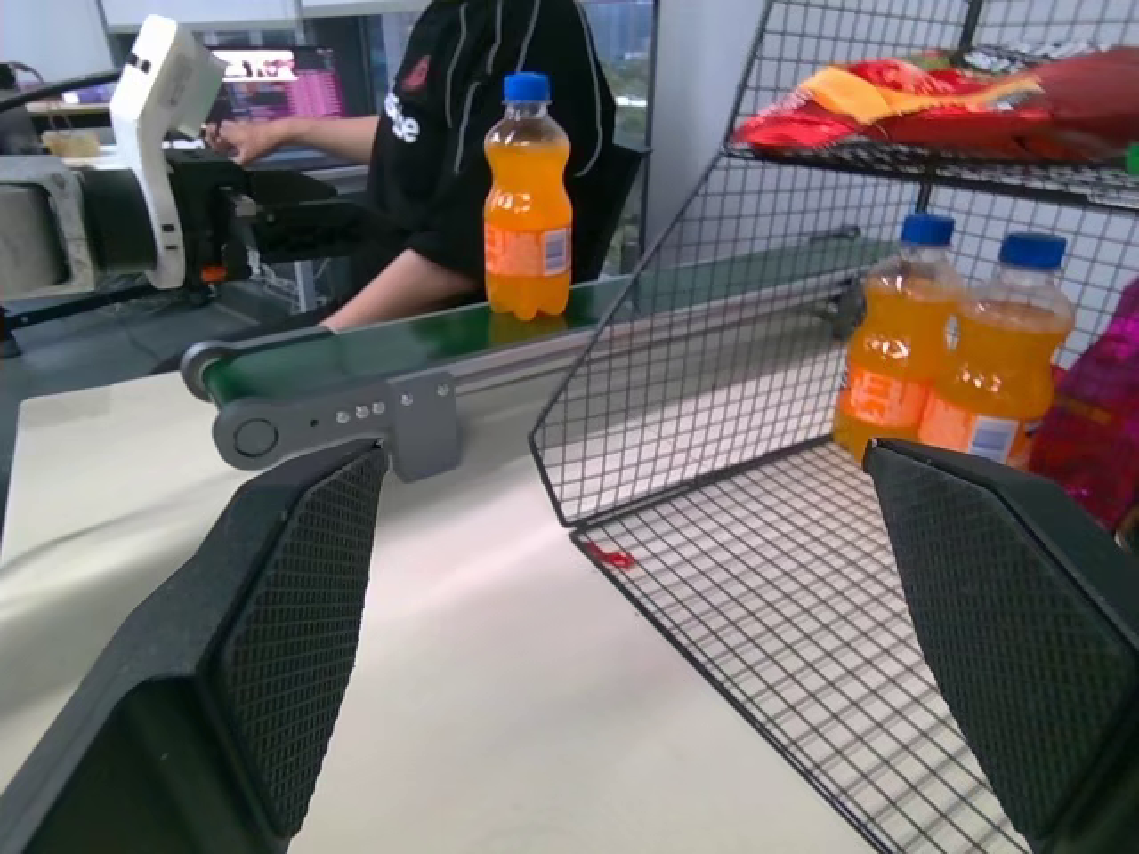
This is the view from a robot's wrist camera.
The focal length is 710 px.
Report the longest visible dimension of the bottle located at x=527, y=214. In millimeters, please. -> Approximately 167 millimeters.
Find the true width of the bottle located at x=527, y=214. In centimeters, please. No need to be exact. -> Approximately 6 centimeters.
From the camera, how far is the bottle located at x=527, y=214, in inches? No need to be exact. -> Approximately 19 inches.
